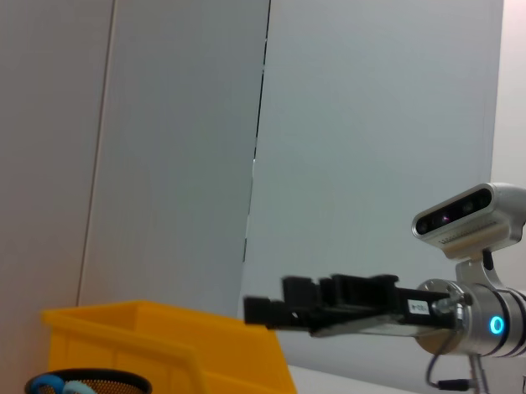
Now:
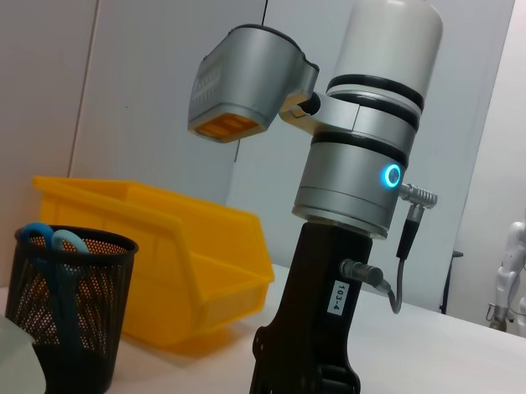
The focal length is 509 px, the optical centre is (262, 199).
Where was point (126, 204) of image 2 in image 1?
[136, 334]
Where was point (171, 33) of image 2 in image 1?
[171, 149]
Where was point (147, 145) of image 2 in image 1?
[154, 260]
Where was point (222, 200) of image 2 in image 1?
[234, 303]
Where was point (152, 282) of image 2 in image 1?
out of view
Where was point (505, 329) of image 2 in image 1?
out of view
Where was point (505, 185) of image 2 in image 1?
[518, 250]
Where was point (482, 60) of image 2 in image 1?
[475, 142]
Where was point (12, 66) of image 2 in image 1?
[18, 206]
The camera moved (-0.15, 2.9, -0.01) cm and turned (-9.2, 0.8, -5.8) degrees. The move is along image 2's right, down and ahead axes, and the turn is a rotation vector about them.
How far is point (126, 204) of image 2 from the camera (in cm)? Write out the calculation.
In image 1: (136, 334)
Lens distortion: small
Corrected for the turn = (136, 334) rotated by (9.2, -0.8, 5.8) degrees = (123, 237)
Disparity in y = 237 - 204 = 33 px
Pixels from centre = 237 - 199 = 38 px
Depth = (focal length * move down - pixels from centre * move ahead) / disparity = (509 * 2.9 - 38 * (-0.01)) / 33 = (1476.1 - (-0.38)) / 33 = 1476.48 / 33 = 44.7 cm
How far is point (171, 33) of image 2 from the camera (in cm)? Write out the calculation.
In image 1: (171, 149)
Lens distortion: small
Corrected for the turn = (171, 149) rotated by (9.2, -0.8, 5.8) degrees = (171, 55)
Disparity in y = 55 - 33 = 22 px
Pixels from centre = 55 - 199 = -144 px
Depth = (focal length * move down - pixels from centre * move ahead) / disparity = (509 * 2.9 - (-144) * (-0.01)) / 22 = (1476.1 - 1.44) / 22 = 1474.66 / 22 = 67.0 cm
